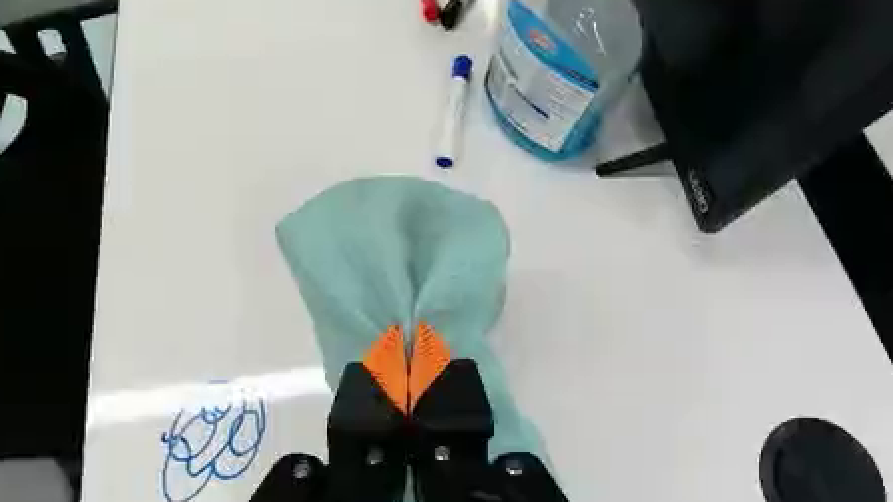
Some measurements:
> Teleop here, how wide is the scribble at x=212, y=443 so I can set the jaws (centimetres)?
5.3 cm
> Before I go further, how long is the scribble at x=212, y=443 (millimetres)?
75 mm
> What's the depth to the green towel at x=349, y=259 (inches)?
8.3 in
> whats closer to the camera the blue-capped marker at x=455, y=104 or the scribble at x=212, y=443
the scribble
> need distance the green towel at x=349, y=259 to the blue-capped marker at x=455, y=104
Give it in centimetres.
26.9 cm
